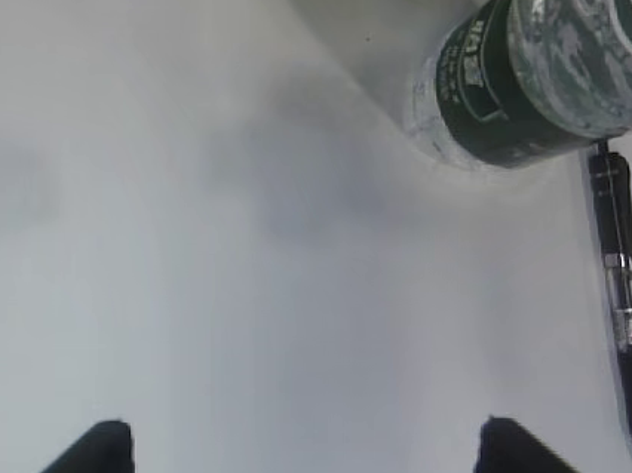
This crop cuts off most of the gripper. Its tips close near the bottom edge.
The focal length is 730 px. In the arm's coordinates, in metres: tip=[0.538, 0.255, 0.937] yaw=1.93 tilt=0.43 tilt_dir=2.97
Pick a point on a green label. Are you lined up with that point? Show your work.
Green label: at (488, 114)
Spot straight below the gripper: (205, 360)
Offset right in the picture ≈ 0.088 m
Offset up in the picture ≈ 0.086 m
Picture right, in the arm's axes = (cos(yaw), sin(yaw)) = (cos(1.93), sin(1.93)) = (-0.352, 0.936)
Picture up, in the arm's axes = (-sin(yaw), cos(yaw)) = (-0.936, -0.352)
Move = offset right × picture right + offset up × picture up = 0.088 × (-0.352, 0.936) + 0.086 × (-0.936, -0.352) = (-0.111, 0.052) m
New position = tip + move = (0.538, 0.255) + (-0.111, 0.052) = (0.427, 0.307) m
Distance to move = √((-0.111)² + 0.052²) = 0.123 m
Lined up (within 0.02 m)? 0.123 ≥ 0.02, so no
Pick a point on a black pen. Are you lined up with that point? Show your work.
Black pen: at (610, 174)
Spot straight below the gripper: (205, 360)
Offset right in the picture ≈ 0.167 m
Offset up in the picture ≈ 0.076 m
Picture right, in the arm's axes = (cos(yaw), sin(yaw)) = (cos(1.93), sin(1.93)) = (-0.352, 0.936)
Picture up, in the arm's axes = (-sin(yaw), cos(yaw)) = (-0.936, -0.352)
Move = offset right × picture right + offset up × picture up = 0.167 × (-0.352, 0.936) + 0.076 × (-0.936, -0.352) = (-0.130, 0.130) m
New position = tip + move = (0.538, 0.255) + (-0.130, 0.130) = (0.408, 0.385) m
Distance to move = √((-0.130)² + 0.130²) = 0.184 m
Lined up (within 0.02 m)? 0.184 ≥ 0.02, so no
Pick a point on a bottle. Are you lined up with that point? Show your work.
Bottle: at (604, 43)
Spot straight below the gripper: (205, 360)
Offset right in the picture ≈ 0.088 m
Offset up in the picture ≈ 0.092 m
Picture right, in the arm's axes = (cos(yaw), sin(yaw)) = (cos(1.93), sin(1.93)) = (-0.352, 0.936)
Picture up, in the arm's axes = (-sin(yaw), cos(yaw)) = (-0.936, -0.352)
Move = offset right × picture right + offset up × picture up = 0.088 × (-0.352, 0.936) + 0.092 × (-0.936, -0.352) = (-0.117, 0.050) m
New position = tip + move = (0.538, 0.255) + (-0.117, 0.050) = (0.421, 0.305) m
Distance to move = √((-0.117)² + 0.050²) = 0.127 m
Lined up (within 0.02 m)? 0.127 ≥ 0.02, so no
